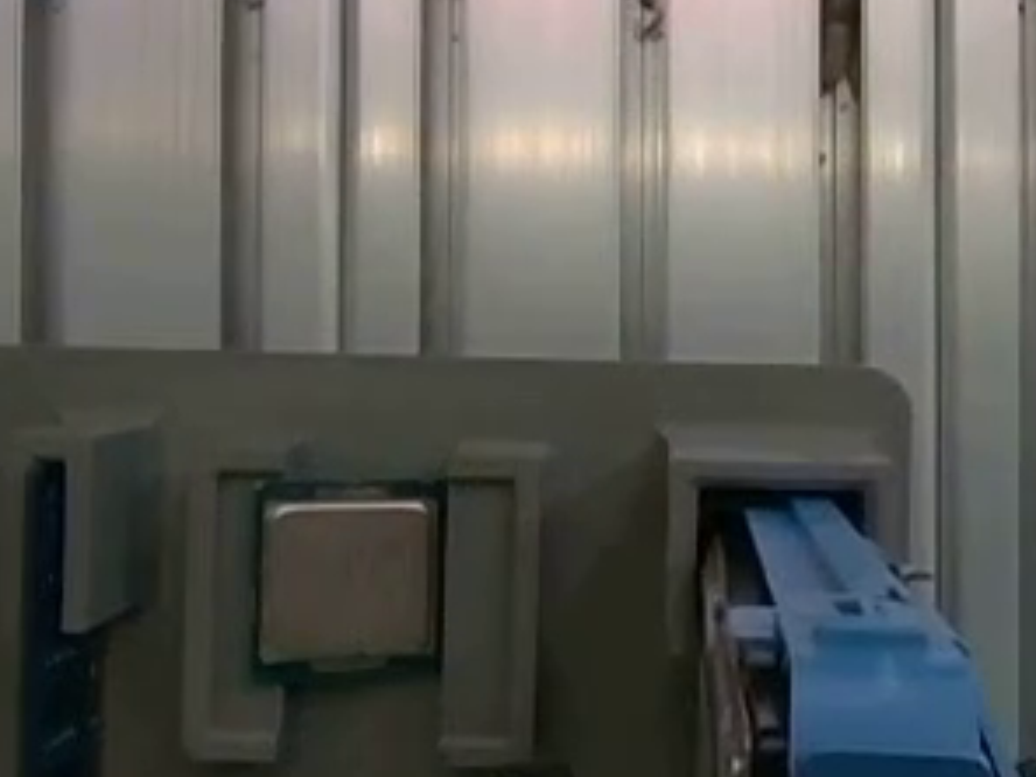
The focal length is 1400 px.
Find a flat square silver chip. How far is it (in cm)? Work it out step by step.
Location: (344, 582)
Edges: (260, 582), (435, 582)
Size in pixels = 435 - 260 = 175 px
Physical size: about 3.2 cm
Depth = focal length * physical size / size in pixels = 1400 * 3.2 / 175 = 25.6 cm
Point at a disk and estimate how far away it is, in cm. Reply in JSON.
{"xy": [873, 719], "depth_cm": 12.2}
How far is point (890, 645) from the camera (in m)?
0.136
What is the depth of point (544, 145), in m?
0.279
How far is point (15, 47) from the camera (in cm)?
27.8
